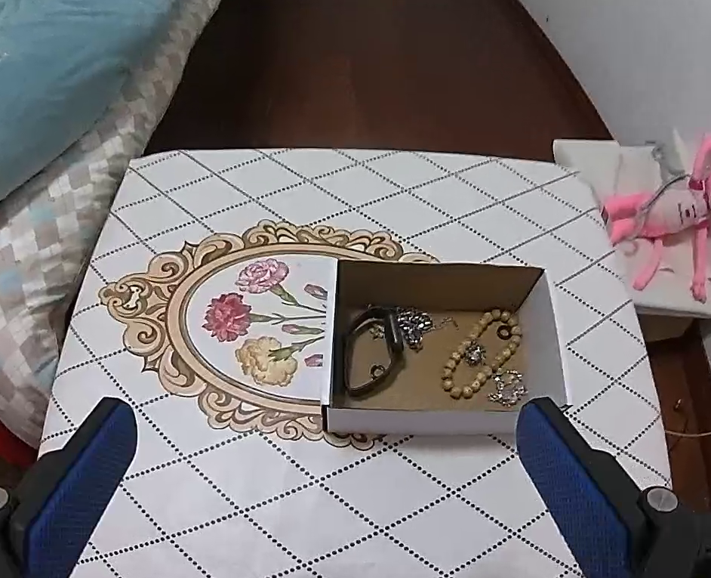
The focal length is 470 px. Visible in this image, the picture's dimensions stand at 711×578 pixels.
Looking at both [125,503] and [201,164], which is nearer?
[125,503]

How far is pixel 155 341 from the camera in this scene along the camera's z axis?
15.24 inches

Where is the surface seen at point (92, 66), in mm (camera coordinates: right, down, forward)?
(-322, -274, 456)

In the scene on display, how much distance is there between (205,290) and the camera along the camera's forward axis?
418 mm

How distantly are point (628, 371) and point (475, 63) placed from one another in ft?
4.497

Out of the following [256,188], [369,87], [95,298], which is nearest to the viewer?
[95,298]

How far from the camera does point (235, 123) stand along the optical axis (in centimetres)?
121.0

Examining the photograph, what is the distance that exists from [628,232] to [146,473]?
2.877ft

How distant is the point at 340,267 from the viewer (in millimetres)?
367

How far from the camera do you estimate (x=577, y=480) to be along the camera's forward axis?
0.082 metres

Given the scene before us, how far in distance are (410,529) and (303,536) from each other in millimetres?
80

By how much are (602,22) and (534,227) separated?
1.086 m

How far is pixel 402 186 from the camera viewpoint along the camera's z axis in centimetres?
49.8

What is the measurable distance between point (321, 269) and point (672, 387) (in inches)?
34.43

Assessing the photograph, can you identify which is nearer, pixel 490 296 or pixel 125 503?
pixel 125 503

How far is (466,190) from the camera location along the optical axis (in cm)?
50.1

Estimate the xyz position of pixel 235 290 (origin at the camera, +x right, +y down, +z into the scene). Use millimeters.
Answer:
(-111, 2, 420)

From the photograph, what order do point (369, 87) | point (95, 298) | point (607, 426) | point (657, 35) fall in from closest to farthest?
point (607, 426) → point (95, 298) → point (657, 35) → point (369, 87)

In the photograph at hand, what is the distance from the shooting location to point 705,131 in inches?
29.53

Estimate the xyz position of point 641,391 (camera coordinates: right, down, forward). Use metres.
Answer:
(0.278, 0.101, 0.379)

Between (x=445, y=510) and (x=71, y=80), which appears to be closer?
(x=445, y=510)

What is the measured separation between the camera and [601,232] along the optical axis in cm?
48.0

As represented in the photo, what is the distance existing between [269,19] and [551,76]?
42.99 inches
